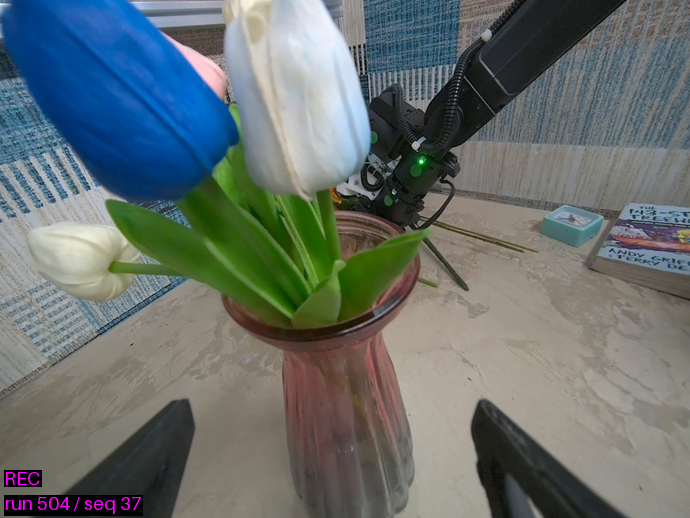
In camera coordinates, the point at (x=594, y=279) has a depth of 42.3 cm.
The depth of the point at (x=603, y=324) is 36.4 cm.
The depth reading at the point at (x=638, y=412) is 28.5 cm.
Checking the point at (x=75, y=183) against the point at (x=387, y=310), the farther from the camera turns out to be the point at (x=75, y=183).
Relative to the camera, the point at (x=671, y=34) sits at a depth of 43.4 cm.
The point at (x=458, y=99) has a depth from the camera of 31.3 cm.
